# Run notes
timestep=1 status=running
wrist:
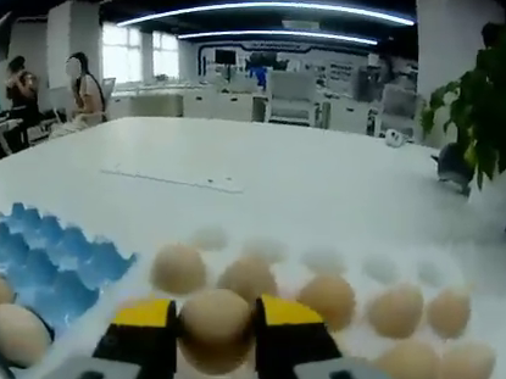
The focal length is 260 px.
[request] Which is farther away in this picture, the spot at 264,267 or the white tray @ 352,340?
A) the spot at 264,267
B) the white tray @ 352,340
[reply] A
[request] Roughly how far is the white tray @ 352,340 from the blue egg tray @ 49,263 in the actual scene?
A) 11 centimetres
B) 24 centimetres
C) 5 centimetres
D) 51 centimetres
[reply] B
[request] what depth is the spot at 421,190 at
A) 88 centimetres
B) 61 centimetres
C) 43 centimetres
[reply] C
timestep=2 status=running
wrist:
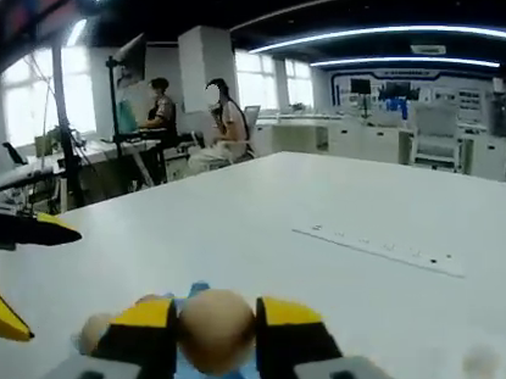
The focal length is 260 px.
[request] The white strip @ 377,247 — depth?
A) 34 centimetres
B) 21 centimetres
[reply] A
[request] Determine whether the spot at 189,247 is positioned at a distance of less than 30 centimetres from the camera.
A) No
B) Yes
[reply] A
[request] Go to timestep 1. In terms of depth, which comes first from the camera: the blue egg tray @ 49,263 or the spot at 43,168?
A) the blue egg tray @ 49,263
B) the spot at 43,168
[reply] A
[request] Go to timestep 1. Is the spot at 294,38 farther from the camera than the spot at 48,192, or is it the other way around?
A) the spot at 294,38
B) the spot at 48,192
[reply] A
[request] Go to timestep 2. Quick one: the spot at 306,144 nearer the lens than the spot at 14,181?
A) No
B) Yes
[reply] A
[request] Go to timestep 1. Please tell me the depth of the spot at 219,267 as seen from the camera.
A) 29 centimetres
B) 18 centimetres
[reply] B
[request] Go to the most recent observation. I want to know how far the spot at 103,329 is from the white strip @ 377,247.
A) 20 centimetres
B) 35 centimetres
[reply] B
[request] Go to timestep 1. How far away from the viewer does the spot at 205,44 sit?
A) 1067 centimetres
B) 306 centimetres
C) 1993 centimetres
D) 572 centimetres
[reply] D
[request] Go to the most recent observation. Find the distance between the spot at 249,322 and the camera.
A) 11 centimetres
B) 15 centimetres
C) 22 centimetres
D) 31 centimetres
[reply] A
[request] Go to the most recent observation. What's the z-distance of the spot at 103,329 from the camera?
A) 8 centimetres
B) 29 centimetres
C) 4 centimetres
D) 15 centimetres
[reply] D
